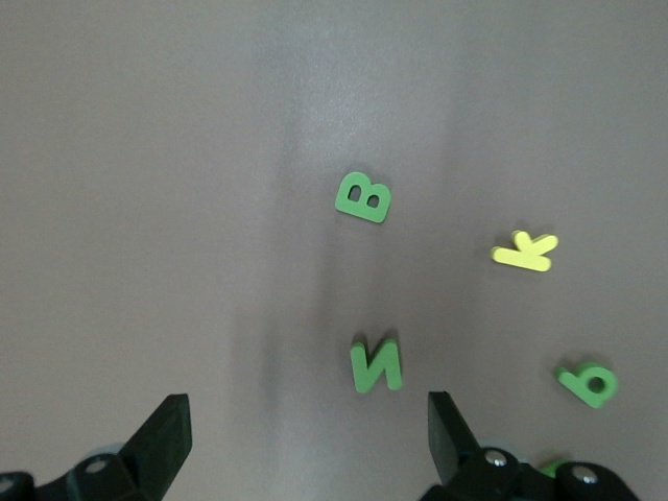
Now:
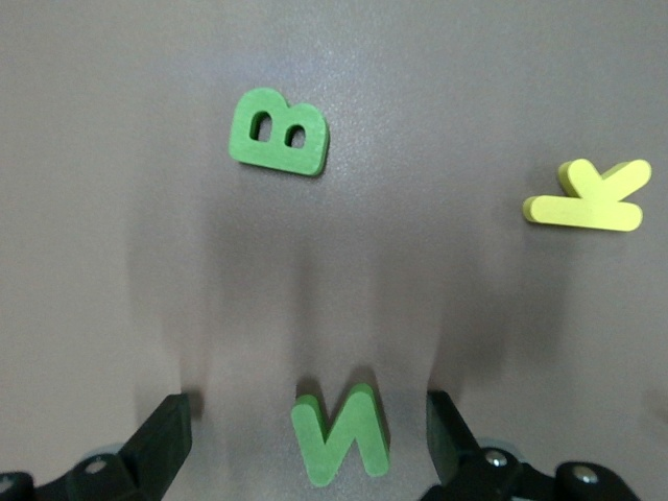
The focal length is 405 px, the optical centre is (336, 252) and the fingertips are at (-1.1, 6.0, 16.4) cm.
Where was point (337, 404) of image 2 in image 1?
[375, 348]
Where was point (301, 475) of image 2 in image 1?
[351, 386]
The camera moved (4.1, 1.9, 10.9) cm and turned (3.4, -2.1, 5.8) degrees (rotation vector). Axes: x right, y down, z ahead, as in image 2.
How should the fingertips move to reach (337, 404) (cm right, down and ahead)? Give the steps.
In image 1: (375, 348)
Lens distortion: small
With the camera's turn undone = (375, 348) rotated by (-3.4, 2.1, -5.8) degrees = (402, 369)
Disparity in x = 402 - 337 = 65 px
Pixels from centre = 402 - 336 = 66 px
Depth = (focal length × move right - pixels from centre × move ahead) / disparity = (405 × 4.1 - 66 × 10.9) / 65 = (1660.5 - 719.4) / 65 = 941.1 / 65 = 14.5 cm
Right of the camera = (x - centre x) × depth / focal length = (337 - 336) × 14.5 / 405 = 0.0 cm
Down from the camera = (y - centre y) × depth / focal length = (404 - 252) × 14.5 / 405 = 5.4 cm
Offset = (right, down, depth) - fingertips = (0.0, 5.4, 14.5) - (-1.1, 6.0, 16.4) = (1.1, -0.6, -1.9) cm
Would the fingertips close on that exact spot? yes
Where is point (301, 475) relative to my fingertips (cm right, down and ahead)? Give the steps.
In image 1: (351, 386)
Lens distortion: small
With the camera's turn undone = (351, 386) rotated by (-3.4, 2.1, -5.8) degrees = (381, 411)
Disparity in x = 381 - 301 = 80 px
Pixels from centre = 381 - 336 = 45 px
Depth = (focal length × move right - pixels from centre × move ahead) / disparity = (405 × 4.1 - 45 × 10.9) / 80 = (1660.5 - 490.5) / 80 = 1170 / 80 = 14.6 cm
Right of the camera = (x - centre x) × depth / focal length = (301 - 336) × 14.6 / 405 = -1.3 cm
Down from the camera = (y - centre y) × depth / focal length = (475 - 252) × 14.6 / 405 = 8.0 cm
Offset = (right, down, depth) - fingertips = (-1.3, 8.0, 14.6) - (-1.1, 6.0, 16.4) = (-0.2, 2.0, -1.8) cm
Would the fingertips close on that exact spot? no
